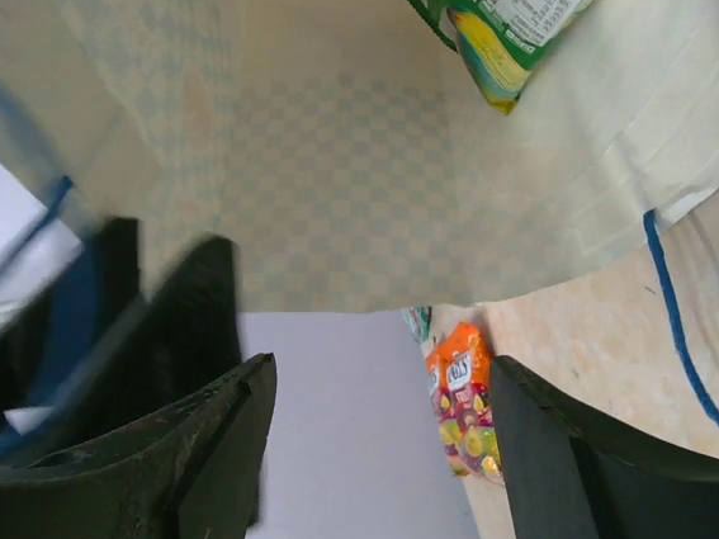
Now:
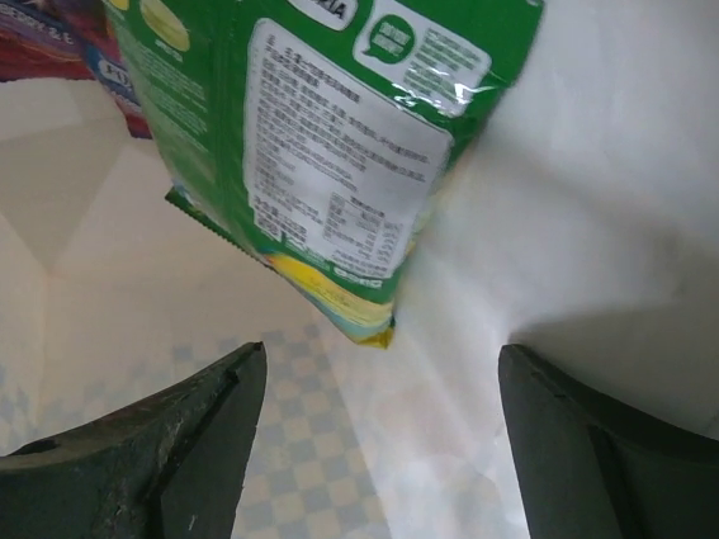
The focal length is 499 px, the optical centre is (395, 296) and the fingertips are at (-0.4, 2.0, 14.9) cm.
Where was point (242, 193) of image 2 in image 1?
out of view
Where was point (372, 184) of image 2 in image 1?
out of view
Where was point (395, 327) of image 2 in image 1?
[518, 100]
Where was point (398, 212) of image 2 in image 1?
out of view
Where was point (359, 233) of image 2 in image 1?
[539, 3]
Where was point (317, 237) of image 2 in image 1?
[506, 2]
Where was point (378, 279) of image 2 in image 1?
[533, 45]
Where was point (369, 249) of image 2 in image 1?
[540, 18]
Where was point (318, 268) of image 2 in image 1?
[494, 28]
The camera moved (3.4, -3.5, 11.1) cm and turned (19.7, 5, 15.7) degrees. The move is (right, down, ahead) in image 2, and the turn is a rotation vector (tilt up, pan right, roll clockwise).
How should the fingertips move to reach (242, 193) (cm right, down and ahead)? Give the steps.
In image 1: out of view, so can't triangulate
Estimated depth ≈ 16.9 cm
Right of the camera = (x - centre x) · depth / focal length = (242 - 395) · 16.9 / 499 = -5.2 cm
Down from the camera = (y - centre y) · depth / focal length = (193 - 296) · 16.9 / 499 = -3.5 cm
Offset = (right, down, depth) - fingertips = (-5.2, -3.5, 16.9) - (-0.4, 2.0, 14.9) = (-4.8, -5.5, 2.0) cm
If I closed now, would that point be between the fingertips? no
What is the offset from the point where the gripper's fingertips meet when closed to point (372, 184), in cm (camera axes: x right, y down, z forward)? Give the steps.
In image 1: out of view, so can't triangulate
Estimated depth ≈ 13.3 cm
Right of the camera = (x - centre x) · depth / focal length = (372 - 395) · 13.3 / 499 = -0.6 cm
Down from the camera = (y - centre y) · depth / focal length = (184 - 296) · 13.3 / 499 = -3.0 cm
Offset = (right, down, depth) - fingertips = (-0.6, -3.0, 13.3) - (-0.4, 2.0, 14.9) = (-0.2, -5.0, -1.6) cm
If I closed now, would that point be between the fingertips? no
